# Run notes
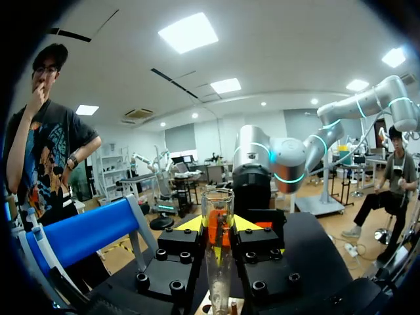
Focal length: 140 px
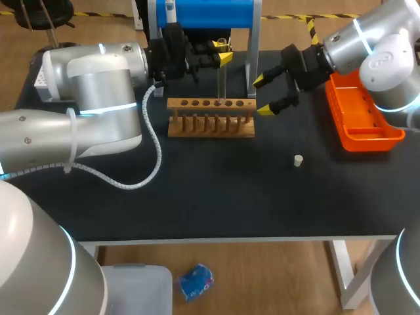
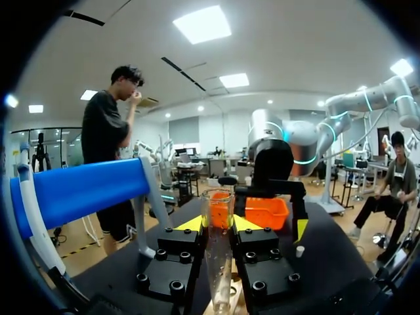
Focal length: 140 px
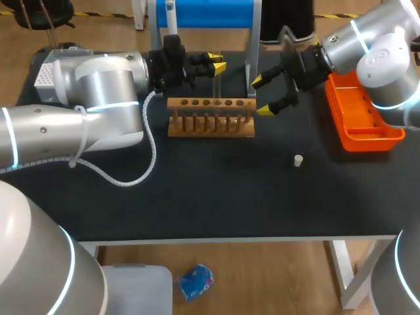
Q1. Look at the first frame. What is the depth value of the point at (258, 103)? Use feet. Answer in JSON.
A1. {"estimate_ft": 13.3}

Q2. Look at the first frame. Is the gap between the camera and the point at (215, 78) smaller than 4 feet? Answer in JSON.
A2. {"estimate": false}

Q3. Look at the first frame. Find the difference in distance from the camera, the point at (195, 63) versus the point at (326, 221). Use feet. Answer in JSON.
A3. {"estimate_ft": 1.4}

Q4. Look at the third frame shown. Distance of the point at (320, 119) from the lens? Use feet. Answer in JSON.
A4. {"estimate_ft": 13.9}

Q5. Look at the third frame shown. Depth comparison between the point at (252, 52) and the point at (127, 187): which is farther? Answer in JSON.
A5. {"estimate": "point at (252, 52)"}

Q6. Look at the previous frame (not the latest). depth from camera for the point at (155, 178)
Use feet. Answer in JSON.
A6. {"estimate_ft": 0.8}

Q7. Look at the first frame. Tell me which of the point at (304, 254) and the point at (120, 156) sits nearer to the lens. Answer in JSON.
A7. {"estimate": "point at (304, 254)"}

